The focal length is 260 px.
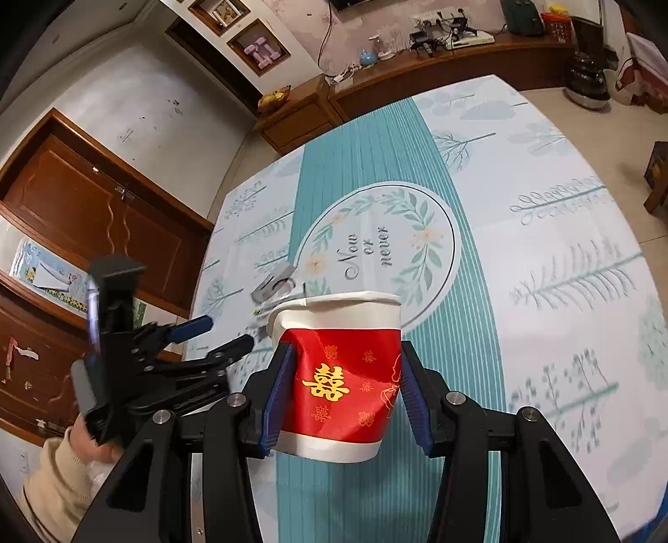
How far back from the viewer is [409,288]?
24.4cm

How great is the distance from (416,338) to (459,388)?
2.37 inches

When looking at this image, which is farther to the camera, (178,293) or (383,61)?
(178,293)

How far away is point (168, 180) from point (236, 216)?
87.68 inches

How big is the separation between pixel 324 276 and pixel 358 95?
1.579 m

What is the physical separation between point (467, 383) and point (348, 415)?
119 millimetres

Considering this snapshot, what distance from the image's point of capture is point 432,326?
8.32 inches

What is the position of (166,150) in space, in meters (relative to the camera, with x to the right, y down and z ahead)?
(-1.695, -1.224, 2.025)

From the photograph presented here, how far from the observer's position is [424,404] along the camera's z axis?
8.3 cm

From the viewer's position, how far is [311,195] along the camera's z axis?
408 millimetres

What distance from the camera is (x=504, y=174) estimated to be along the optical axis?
0.757 feet

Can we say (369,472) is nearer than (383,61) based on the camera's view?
Yes

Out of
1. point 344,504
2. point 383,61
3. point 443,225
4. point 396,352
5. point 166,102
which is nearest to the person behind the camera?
point 396,352

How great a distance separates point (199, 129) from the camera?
2.422 meters

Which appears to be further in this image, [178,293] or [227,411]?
[178,293]

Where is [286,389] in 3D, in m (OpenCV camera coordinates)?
(-0.021, 0.051, 0.105)

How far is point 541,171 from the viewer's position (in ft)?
0.670

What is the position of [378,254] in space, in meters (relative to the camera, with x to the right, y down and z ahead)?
(0.048, -0.019, 0.284)

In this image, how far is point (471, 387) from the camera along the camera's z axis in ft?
0.551

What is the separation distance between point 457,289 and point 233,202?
530 mm

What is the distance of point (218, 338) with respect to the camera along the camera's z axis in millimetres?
379

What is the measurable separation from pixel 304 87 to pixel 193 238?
1.729m

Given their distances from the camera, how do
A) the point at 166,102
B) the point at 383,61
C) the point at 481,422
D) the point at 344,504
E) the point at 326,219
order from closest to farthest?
the point at 481,422 < the point at 344,504 < the point at 326,219 < the point at 383,61 < the point at 166,102
